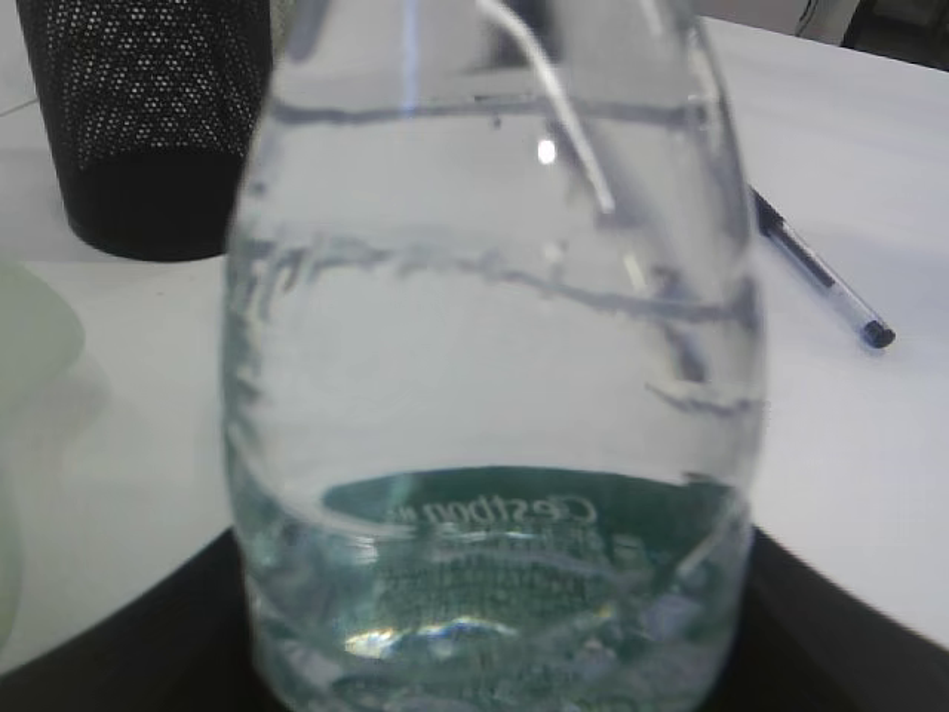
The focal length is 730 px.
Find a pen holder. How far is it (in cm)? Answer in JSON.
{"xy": [150, 88], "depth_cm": 22.7}
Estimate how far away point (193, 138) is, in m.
0.243
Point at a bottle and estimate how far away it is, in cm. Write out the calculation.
Pixel: (493, 319)
Edges: (224, 356), (761, 356)
Apparent size = 761 - 224 = 537 px
Actual size: about 18.9 cm
Depth = focal length * actual size / apparent size = 730 * 18.9 / 537 = 25.7 cm
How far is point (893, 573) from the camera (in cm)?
20.3
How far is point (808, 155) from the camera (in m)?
0.431
